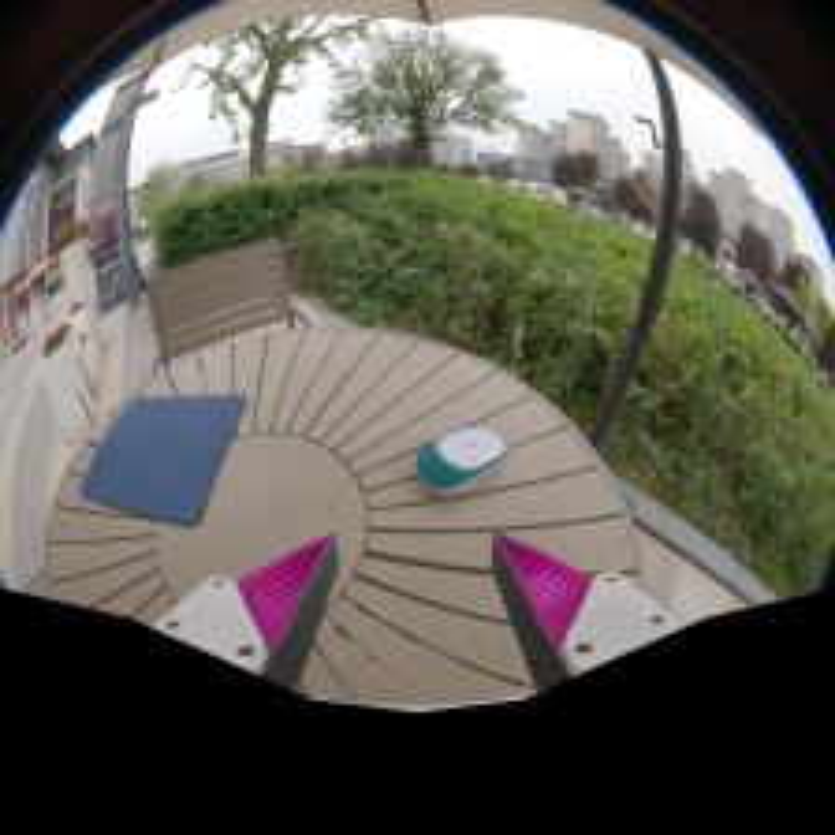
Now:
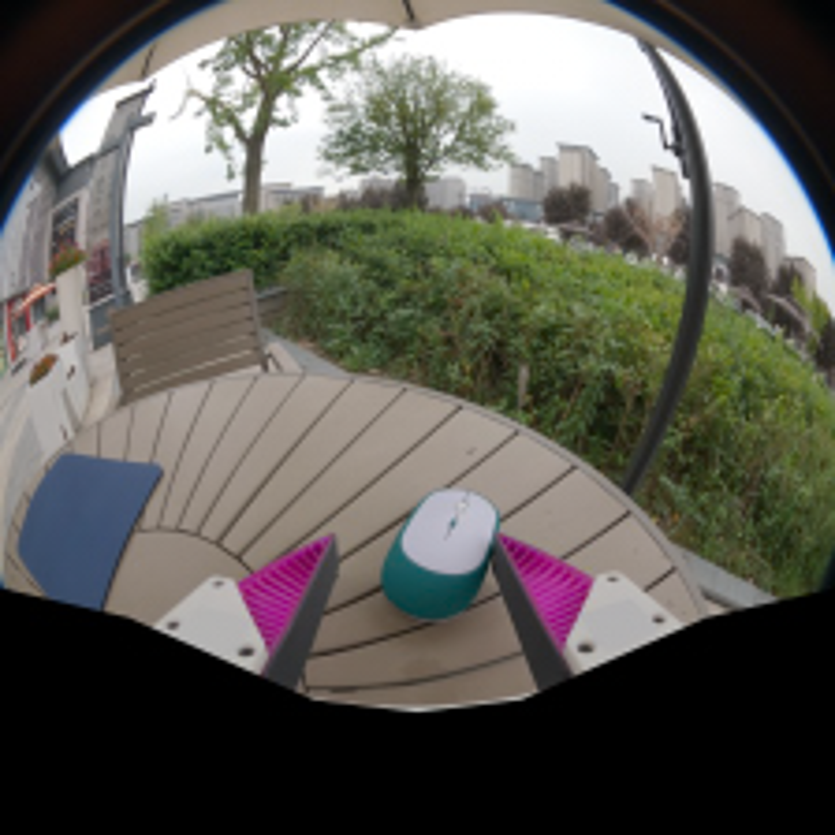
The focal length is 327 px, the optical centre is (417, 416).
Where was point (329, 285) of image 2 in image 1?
[338, 244]
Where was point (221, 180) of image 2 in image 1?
[225, 143]
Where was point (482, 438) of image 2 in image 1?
[468, 377]
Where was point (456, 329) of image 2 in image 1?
[458, 289]
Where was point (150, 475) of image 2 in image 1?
[236, 404]
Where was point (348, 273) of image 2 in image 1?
[356, 233]
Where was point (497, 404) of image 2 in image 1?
[494, 357]
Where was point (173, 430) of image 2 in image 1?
[244, 373]
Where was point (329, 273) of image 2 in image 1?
[338, 233]
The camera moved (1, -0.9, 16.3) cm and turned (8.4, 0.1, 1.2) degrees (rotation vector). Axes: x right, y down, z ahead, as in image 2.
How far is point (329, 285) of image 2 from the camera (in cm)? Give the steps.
Match in image 1: (338, 244)
Lens distortion: too large to triangulate
Depth by eye ≈ 204.3 cm
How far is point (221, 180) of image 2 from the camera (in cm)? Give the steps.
Match in image 1: (225, 143)
Lens distortion: too large to triangulate
Depth by eye ≈ 309.2 cm
